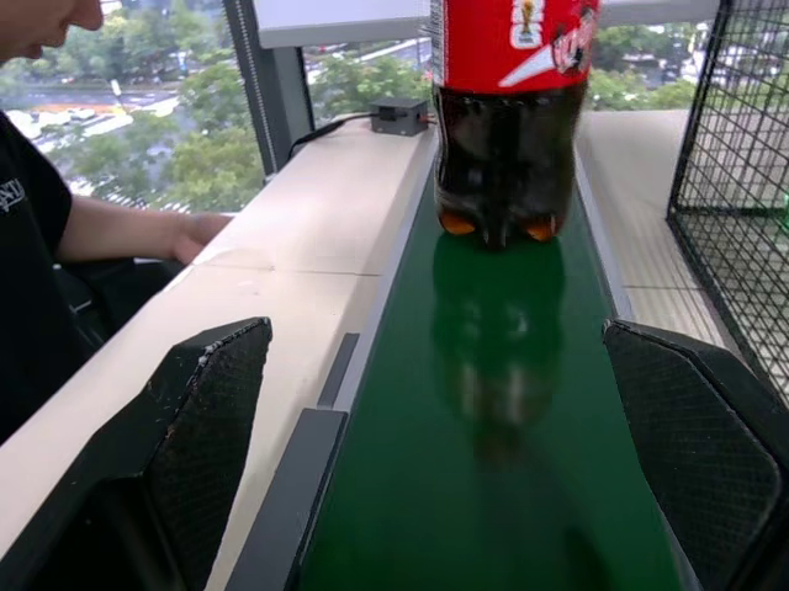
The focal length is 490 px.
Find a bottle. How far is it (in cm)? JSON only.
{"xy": [511, 58], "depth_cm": 17.4}
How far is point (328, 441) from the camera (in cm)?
13.8
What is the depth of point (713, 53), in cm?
27.9
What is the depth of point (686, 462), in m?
0.073
